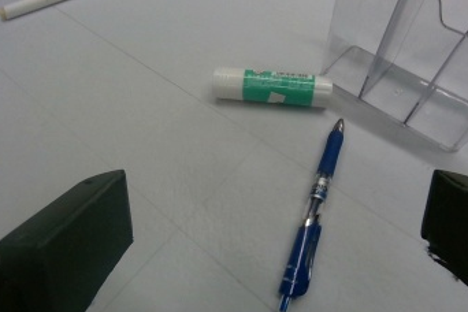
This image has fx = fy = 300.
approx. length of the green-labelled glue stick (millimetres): 94
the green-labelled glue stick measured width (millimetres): 25
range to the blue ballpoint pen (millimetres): 192
